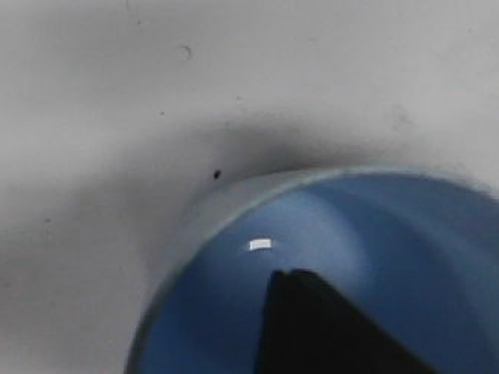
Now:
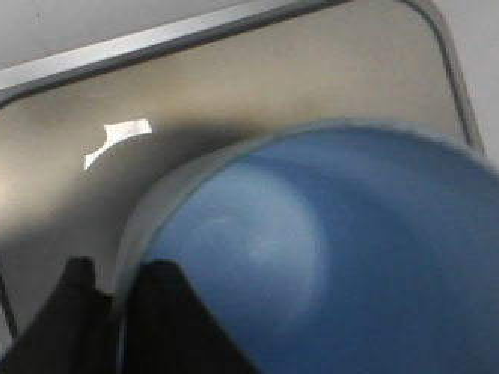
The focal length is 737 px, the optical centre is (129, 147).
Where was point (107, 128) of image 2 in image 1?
out of view
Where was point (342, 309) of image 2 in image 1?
out of view
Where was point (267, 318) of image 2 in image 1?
out of view
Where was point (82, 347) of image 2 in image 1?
on the gripper
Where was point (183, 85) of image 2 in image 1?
out of view
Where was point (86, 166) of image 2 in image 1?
out of view
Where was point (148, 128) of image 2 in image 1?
out of view
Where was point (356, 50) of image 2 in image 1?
out of view
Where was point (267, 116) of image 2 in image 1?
out of view
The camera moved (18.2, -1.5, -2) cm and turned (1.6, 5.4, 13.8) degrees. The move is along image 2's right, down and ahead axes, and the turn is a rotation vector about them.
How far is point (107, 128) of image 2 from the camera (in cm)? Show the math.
In image 1: out of view, so can't triangulate
Depth ≈ 19.0 cm
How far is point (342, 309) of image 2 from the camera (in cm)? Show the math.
In image 1: out of view, so can't triangulate
Depth ≈ 18.1 cm
